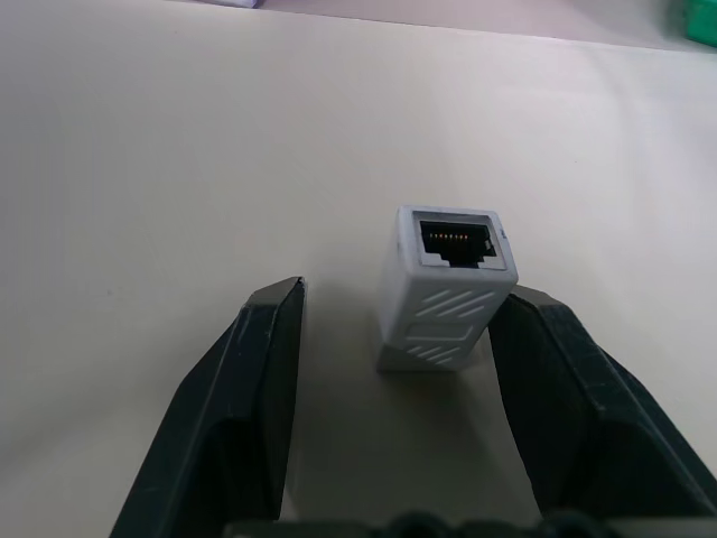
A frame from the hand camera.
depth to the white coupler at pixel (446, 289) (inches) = 3.2
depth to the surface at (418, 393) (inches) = 3.9
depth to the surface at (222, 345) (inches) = 2.7
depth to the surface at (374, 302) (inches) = 4.4
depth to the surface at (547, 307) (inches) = 3.1
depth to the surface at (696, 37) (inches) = 9.9
